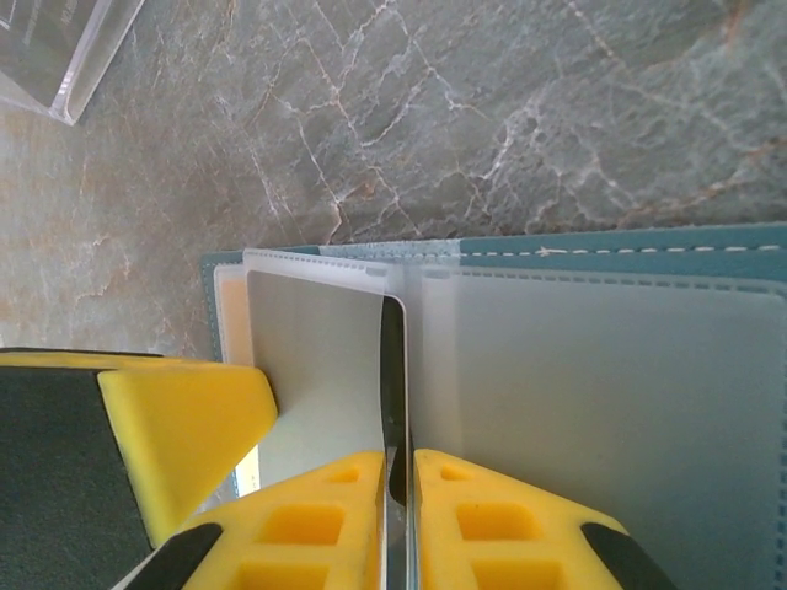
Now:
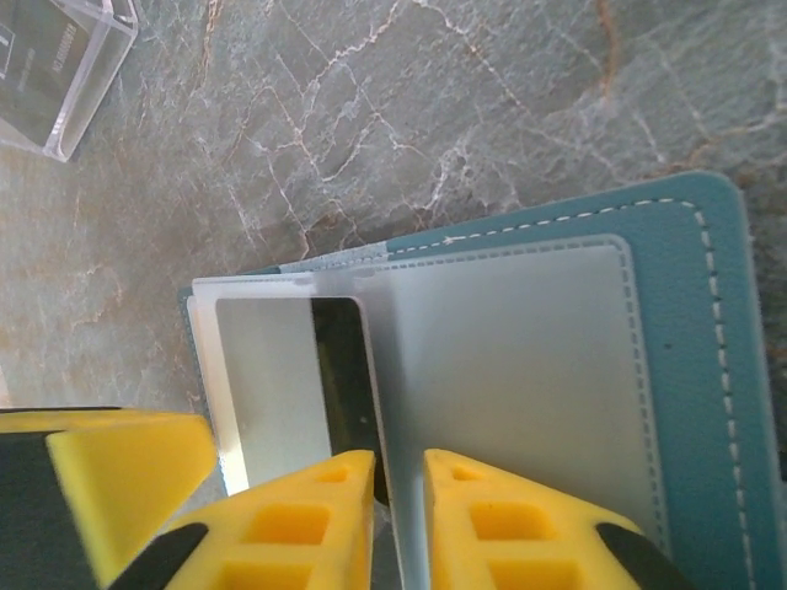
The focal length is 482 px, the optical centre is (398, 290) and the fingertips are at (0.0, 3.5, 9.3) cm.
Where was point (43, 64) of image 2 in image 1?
[51, 14]
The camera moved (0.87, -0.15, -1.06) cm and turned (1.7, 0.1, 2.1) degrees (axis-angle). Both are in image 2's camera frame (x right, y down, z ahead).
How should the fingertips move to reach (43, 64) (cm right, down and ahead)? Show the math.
Same point in image 1: (51, 14)
Lens distortion: small
Without the rotation = (51, 14) rotated by (-1.7, -0.1, -2.1) degrees = (46, 45)
Parallax in y = 45 - 64 = -19 px
Pixels from centre = 45 - 290 = -245 px
Depth = (focal length · move down - pixels from centre · move ahead) / parallax = (482 · (-0.15) - (-245) · (-1.06)) / (-19) = (-72.3 - 259.7) / (-19) = -332 / (-19) = 17.5 cm
Right of the camera = (x - centre x) · depth / focal length = (43 - 398) · 17.5 / 482 = -12.9 cm
Down from the camera = (y - centre y) · depth / focal length = (64 - 290) · 17.5 / 482 = -8.2 cm
From the fingertips = (right, down, depth) - fingertips = (-12.9, -8.2, 17.5) - (0.0, 3.5, 9.3) = (-12.9, -11.7, 8.2) cm
Between the fingers? no
